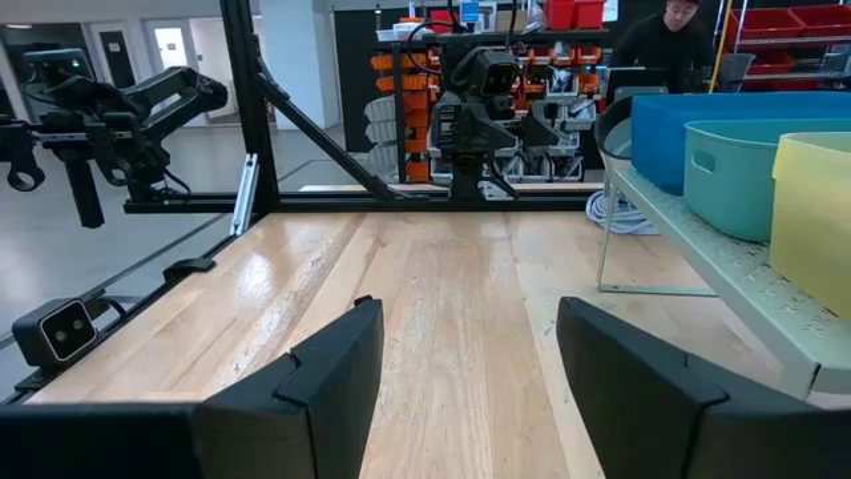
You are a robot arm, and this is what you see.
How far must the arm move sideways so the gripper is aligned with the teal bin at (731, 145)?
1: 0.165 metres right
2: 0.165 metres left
1
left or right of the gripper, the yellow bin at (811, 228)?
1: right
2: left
1
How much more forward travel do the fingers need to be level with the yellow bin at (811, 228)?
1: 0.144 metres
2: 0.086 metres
2
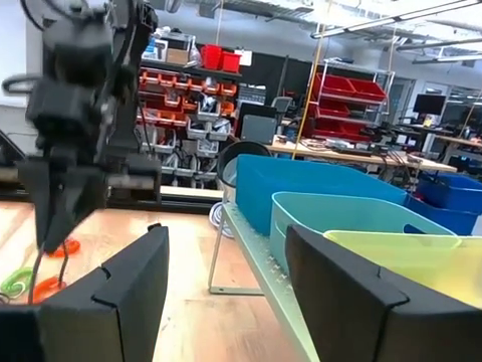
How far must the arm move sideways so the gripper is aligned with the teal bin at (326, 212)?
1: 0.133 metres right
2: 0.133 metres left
1
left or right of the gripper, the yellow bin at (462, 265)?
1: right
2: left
1
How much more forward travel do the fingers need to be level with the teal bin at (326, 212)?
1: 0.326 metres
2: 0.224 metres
2
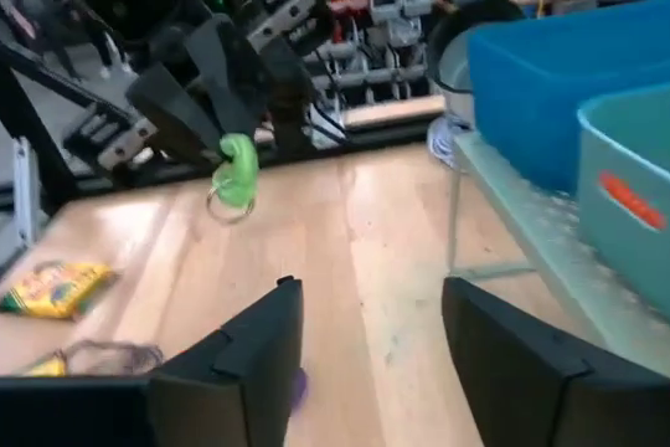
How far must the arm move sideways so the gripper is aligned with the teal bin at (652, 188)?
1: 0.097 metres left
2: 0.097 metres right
2
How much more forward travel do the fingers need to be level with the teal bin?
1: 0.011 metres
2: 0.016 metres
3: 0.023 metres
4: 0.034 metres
4
